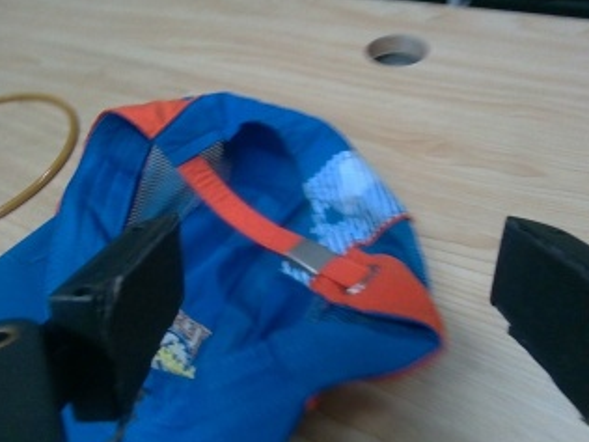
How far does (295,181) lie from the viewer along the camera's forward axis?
0.224m

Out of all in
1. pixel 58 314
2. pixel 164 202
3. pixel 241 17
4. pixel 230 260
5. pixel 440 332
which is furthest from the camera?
pixel 241 17

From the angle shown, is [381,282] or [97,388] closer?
[97,388]

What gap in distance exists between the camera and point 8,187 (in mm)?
279

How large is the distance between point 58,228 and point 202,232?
2.71 inches

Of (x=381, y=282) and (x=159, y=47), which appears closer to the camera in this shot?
(x=381, y=282)

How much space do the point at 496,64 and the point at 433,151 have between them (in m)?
0.112

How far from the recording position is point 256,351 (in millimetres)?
159

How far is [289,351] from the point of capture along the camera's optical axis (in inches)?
6.12

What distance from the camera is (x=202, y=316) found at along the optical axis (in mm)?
188

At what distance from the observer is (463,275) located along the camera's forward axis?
20.0 cm

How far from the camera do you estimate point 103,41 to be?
0.403 metres

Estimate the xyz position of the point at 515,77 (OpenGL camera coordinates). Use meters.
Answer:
(0.161, 0.105, -0.292)

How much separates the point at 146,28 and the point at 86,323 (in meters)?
0.423

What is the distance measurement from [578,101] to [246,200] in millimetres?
231

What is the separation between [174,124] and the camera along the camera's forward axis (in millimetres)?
211

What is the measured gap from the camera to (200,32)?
391mm

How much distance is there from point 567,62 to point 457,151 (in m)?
0.132

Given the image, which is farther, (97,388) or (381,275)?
(381,275)

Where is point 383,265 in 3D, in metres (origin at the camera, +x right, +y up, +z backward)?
(0.039, -0.020, -0.180)

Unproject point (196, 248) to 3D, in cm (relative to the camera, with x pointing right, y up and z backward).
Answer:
(-5.1, -1.5, -21.1)

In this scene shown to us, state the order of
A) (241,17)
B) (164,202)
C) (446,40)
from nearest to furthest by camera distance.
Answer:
1. (164,202)
2. (446,40)
3. (241,17)

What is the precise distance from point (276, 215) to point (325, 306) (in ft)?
0.199
